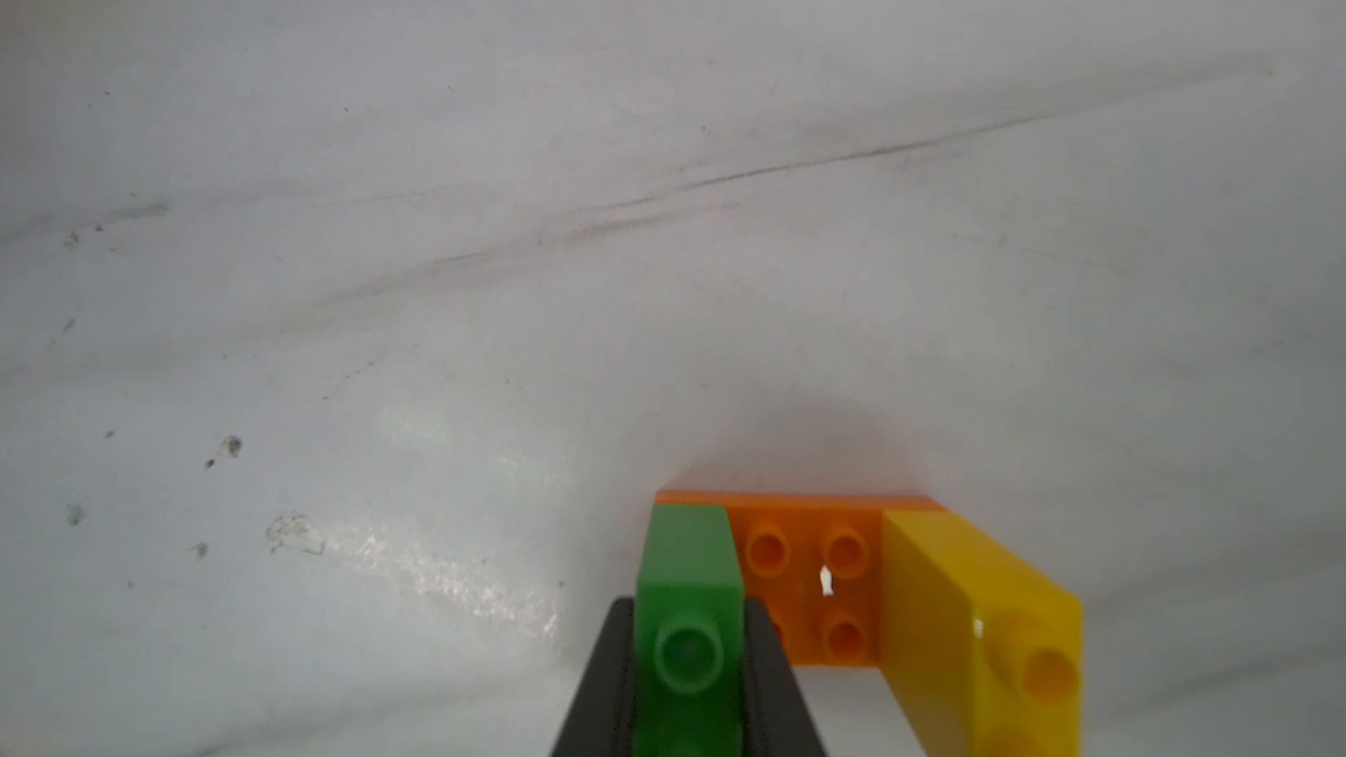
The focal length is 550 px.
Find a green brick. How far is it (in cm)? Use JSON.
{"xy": [688, 607], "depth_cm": 7.5}
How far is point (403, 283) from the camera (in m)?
0.121
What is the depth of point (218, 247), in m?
0.120
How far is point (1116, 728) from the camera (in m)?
0.121
